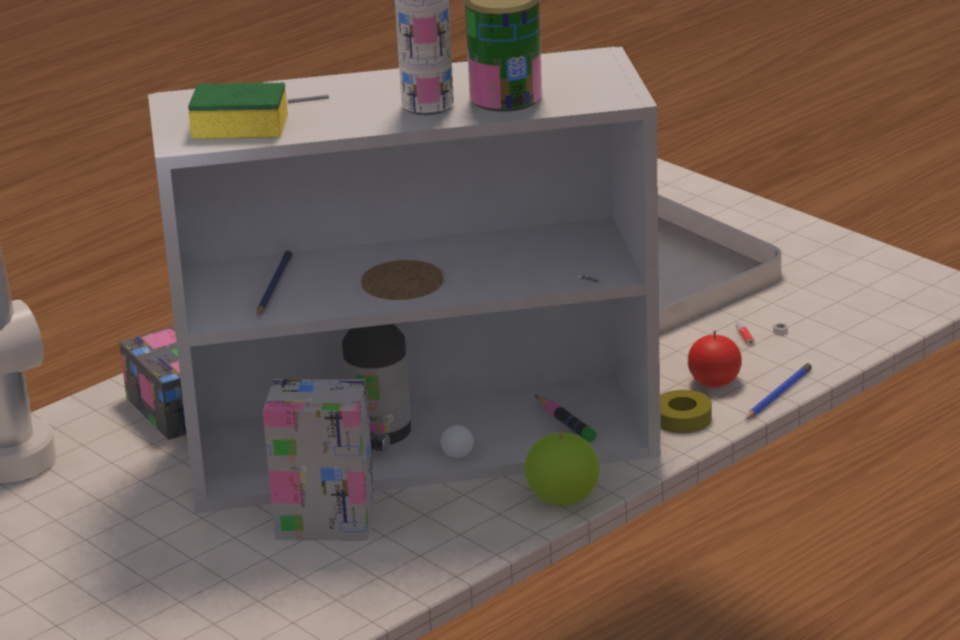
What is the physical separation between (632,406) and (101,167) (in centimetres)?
262.6

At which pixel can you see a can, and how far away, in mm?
(503, 53), 2448 mm

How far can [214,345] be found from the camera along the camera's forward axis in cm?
270.5

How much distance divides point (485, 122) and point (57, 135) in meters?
2.989

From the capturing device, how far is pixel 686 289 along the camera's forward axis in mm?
3007

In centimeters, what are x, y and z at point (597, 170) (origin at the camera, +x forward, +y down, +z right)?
(268.3, -16.2, 12.7)

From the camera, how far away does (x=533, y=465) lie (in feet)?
8.389

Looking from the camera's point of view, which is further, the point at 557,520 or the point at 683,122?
the point at 683,122

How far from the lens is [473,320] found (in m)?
2.742

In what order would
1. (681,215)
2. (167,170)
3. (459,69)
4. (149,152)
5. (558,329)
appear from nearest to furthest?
(167,170), (459,69), (558,329), (681,215), (149,152)

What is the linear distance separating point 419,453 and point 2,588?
1.537 ft

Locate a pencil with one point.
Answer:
(779, 390)

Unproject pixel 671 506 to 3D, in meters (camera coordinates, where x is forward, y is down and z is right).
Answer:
(3.866, 0.291, 0.299)

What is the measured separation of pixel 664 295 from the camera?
2.995 meters

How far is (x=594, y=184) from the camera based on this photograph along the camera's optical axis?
2690mm

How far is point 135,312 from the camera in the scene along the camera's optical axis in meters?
4.540

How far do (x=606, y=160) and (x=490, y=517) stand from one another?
16.26 inches

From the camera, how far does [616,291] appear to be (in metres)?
2.564

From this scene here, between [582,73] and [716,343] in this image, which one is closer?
[582,73]
